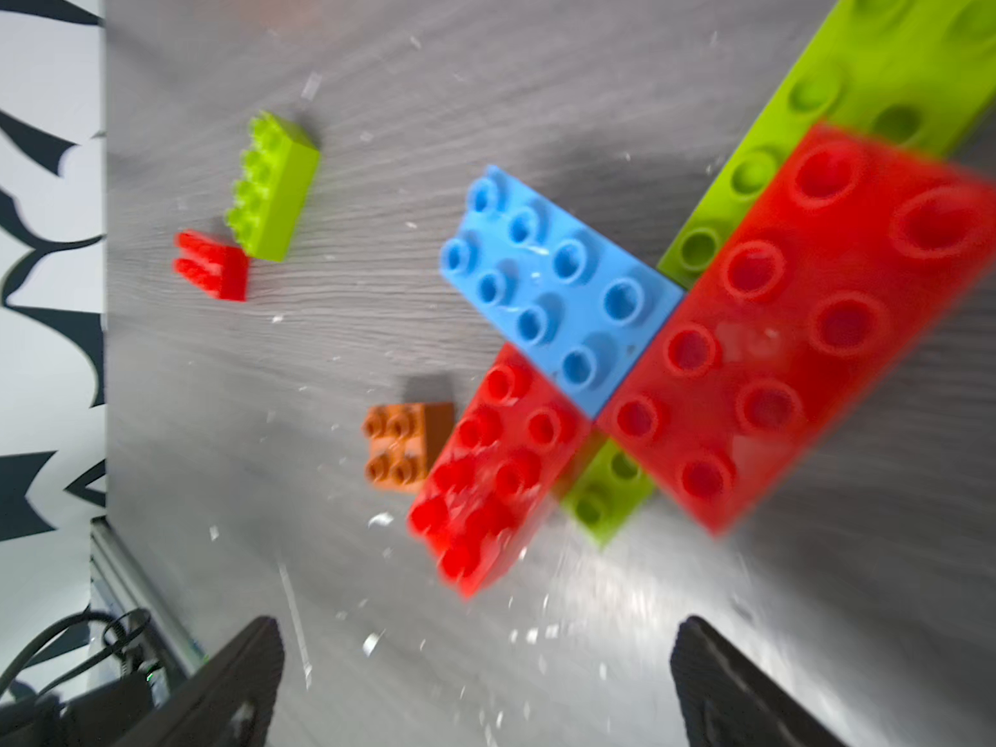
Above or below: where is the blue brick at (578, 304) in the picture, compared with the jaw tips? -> above
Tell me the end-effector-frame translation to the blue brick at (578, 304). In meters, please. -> right by 0.022 m, up by 0.058 m, forward by 0.041 m
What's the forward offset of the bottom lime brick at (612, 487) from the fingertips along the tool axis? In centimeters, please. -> 2.9 cm
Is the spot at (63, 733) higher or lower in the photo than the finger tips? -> lower
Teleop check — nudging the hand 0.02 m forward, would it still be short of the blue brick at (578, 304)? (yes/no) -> yes
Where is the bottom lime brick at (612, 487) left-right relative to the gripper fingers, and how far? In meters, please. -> right by 0.033 m
